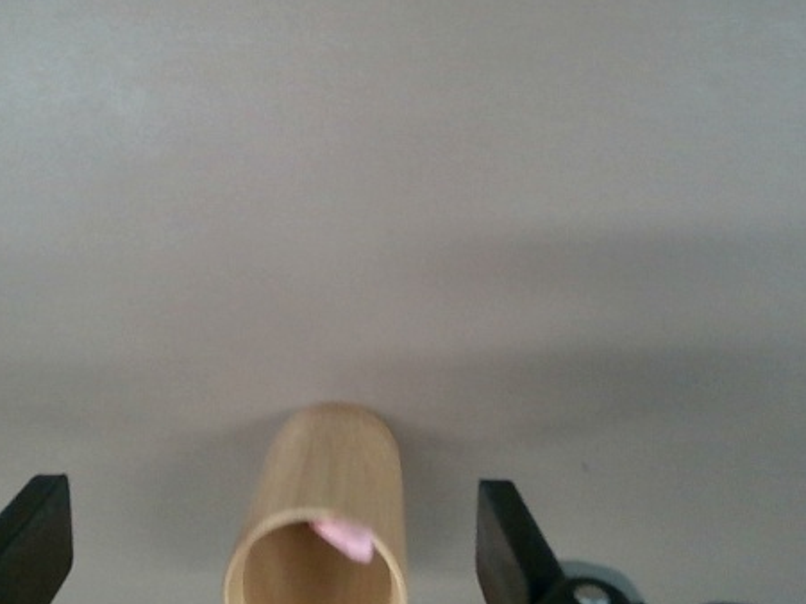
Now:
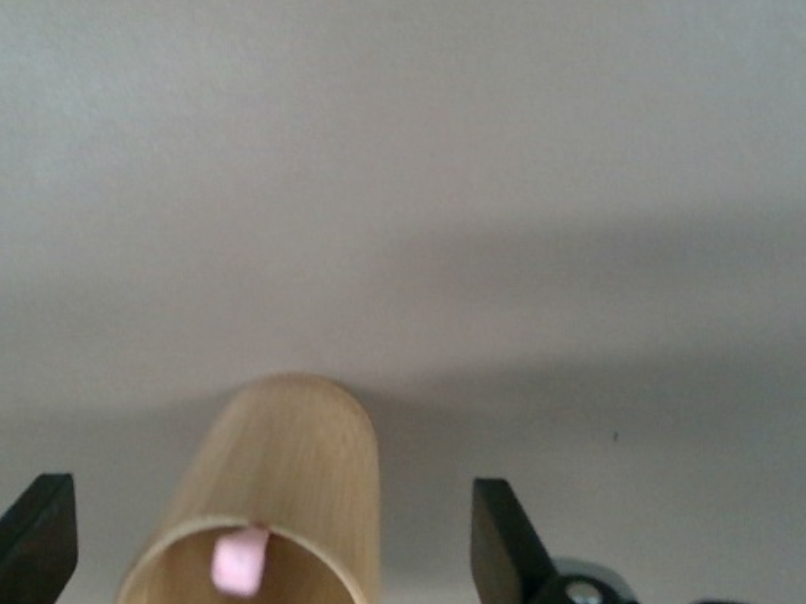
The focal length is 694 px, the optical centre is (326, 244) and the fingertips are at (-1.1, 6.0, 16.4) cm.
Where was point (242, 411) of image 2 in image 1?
[303, 430]
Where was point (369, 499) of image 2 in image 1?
[401, 506]
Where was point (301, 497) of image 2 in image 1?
[357, 500]
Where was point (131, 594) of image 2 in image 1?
[236, 572]
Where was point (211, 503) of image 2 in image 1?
[299, 498]
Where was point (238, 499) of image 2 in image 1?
[317, 496]
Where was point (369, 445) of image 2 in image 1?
[397, 467]
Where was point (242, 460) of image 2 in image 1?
[312, 468]
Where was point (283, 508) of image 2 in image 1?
[347, 507]
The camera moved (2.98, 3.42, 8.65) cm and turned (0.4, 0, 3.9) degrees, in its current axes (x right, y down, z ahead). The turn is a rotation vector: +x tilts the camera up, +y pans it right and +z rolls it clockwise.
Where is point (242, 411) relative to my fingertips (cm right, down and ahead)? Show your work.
Match in image 1: (303, 430)
Lens distortion: small
With the camera's turn undone = (303, 430) rotated by (-0.4, 0, -3.9) degrees = (316, 436)
Parallax in x = 316 - 242 = 74 px
Pixels from centre = 316 - 326 = -10 px
Depth = (focal length · move right - pixels from centre · move ahead) / parallax = (694 · 2.98 - (-10) · 8.65) / 74 = (2068.12 - (-86.5)) / 74 = 2154.62 / 74 = 29.1 cm
Right of the camera = (x - centre x) · depth / focal length = (242 - 326) · 29.1 / 694 = -3.5 cm
Down from the camera = (y - centre y) · depth / focal length = (411 - 244) · 29.1 / 694 = 7.0 cm
Offset = (right, down, depth) - fingertips = (-3.5, 7.0, 29.1) - (-1.1, 6.0, 16.4) = (-2.4, 1.0, 12.7) cm
Between the fingers? no
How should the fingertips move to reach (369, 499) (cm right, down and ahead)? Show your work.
Match in image 1: (401, 506)
Lens distortion: small
With the camera's turn undone = (401, 506) rotated by (-0.4, 0, -3.9) degrees = (419, 506)
Parallax in x = 419 - 369 = 50 px
Pixels from centre = 419 - 326 = 93 px
Depth = (focal length · move right - pixels from centre · move ahead) / parallax = (694 · 2.98 - 93 · 8.65) / 50 = (2068.12 - 804.45) / 50 = 1263.67 / 50 = 25.3 cm
Right of the camera = (x - centre x) · depth / focal length = (369 - 326) · 25.3 / 694 = 1.6 cm
Down from the camera = (y - centre y) · depth / focal length = (499 - 244) · 25.3 / 694 = 9.3 cm
Offset = (right, down, depth) - fingertips = (1.6, 9.3, 25.3) - (-1.1, 6.0, 16.4) = (2.7, 3.3, 8.9) cm
Between the fingers? no
